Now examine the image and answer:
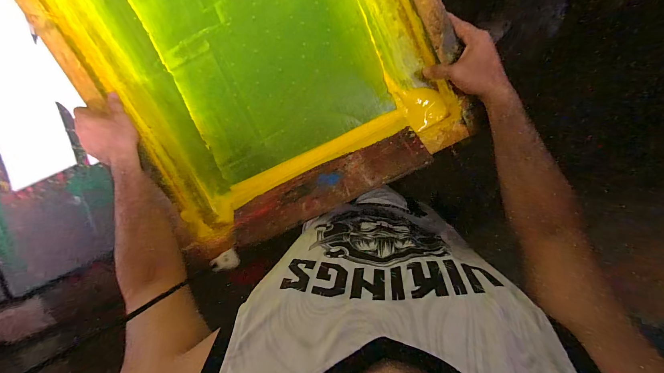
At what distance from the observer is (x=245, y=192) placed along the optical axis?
60.1cm

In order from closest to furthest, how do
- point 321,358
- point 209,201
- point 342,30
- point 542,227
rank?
1. point 321,358
2. point 542,227
3. point 342,30
4. point 209,201

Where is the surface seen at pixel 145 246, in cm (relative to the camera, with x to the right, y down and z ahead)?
(-29.9, 9.6, 46.9)

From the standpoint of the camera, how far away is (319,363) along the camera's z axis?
0.724ft

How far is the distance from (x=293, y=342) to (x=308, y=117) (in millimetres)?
416

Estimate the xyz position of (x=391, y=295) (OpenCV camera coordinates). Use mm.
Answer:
(57, 106, 281)

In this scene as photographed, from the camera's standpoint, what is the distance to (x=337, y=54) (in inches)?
20.95

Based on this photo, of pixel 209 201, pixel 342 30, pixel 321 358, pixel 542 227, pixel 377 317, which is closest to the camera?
pixel 321 358

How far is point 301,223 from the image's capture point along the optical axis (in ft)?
1.673

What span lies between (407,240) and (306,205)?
19.5 centimetres

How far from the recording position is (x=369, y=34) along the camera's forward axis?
0.521 metres

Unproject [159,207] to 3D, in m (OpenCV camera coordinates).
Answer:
(-0.297, 0.037, 0.502)

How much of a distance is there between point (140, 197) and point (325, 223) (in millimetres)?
310

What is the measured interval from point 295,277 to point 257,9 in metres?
0.480

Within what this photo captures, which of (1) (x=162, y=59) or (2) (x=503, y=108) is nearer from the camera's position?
(2) (x=503, y=108)

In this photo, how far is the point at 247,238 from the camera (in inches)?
20.66

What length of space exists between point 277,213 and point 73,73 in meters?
0.447

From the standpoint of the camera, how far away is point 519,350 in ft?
0.716

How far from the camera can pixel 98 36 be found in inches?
21.82

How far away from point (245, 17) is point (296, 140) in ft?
0.781

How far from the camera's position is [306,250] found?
1.289 feet

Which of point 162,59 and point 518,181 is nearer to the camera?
point 518,181

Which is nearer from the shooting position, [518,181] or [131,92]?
[518,181]
